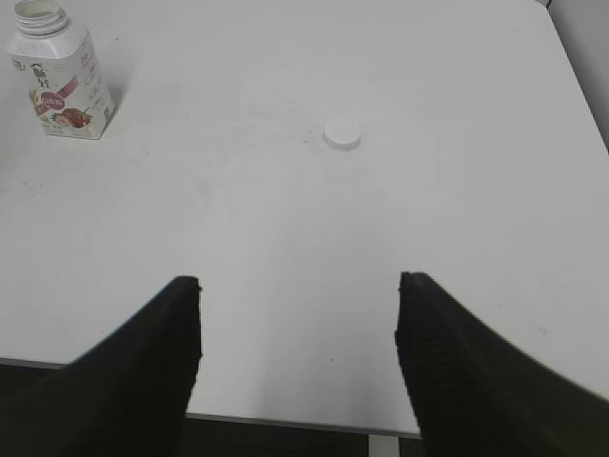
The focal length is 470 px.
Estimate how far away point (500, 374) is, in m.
0.076
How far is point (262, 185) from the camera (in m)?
0.441
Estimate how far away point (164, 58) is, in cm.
54.1
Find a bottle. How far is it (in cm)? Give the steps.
Location: (49, 48)
Edge pixels: (25, 83), (94, 55)
Apparent span = sqrt((94 - 25)^2 + (83 - 55)^2) = 74 px
Actual span: about 6.2 cm
Distance = focal length * actual span / apparent span = 470 * 6.2 / 74 = 39.4 cm
